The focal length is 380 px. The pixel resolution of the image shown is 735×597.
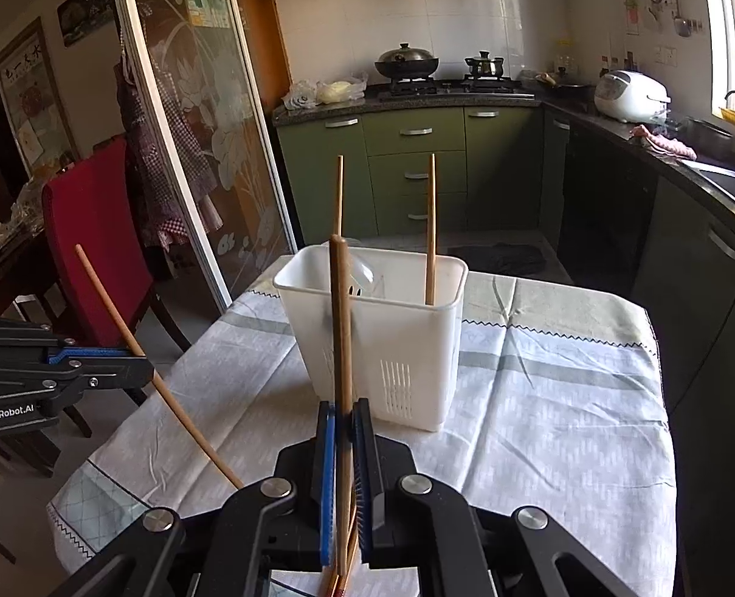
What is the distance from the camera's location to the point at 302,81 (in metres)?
1.714

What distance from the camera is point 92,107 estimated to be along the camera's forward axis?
192.3 cm

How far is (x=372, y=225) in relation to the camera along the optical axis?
1.937 m

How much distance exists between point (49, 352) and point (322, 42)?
2216 millimetres

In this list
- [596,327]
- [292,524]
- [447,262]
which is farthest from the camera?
[596,327]

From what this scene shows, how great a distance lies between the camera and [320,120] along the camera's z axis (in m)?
1.587

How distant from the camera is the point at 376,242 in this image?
1997mm

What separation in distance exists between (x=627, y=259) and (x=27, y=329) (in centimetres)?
137.1

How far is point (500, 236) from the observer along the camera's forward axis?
193.7 centimetres

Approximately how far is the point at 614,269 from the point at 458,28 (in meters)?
1.571

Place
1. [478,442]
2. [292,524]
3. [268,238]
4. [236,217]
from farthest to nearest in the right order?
1. [268,238]
2. [236,217]
3. [478,442]
4. [292,524]

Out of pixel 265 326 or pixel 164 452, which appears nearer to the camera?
pixel 164 452

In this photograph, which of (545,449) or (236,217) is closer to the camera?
(545,449)

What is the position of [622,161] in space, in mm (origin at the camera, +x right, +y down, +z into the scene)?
(816, -446, 930)

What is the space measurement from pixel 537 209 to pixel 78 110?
10.397 feet

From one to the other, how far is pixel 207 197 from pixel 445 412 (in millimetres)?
988

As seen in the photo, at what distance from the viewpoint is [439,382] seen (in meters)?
0.286

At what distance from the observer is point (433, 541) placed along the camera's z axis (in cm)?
6.0

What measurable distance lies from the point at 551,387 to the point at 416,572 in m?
0.233

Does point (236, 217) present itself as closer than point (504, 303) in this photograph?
No

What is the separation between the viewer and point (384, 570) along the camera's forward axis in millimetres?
237

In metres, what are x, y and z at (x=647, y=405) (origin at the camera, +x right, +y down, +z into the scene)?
(0.307, 0.107, 0.311)

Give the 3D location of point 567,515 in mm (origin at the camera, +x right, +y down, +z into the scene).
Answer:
(175, 179, 246)
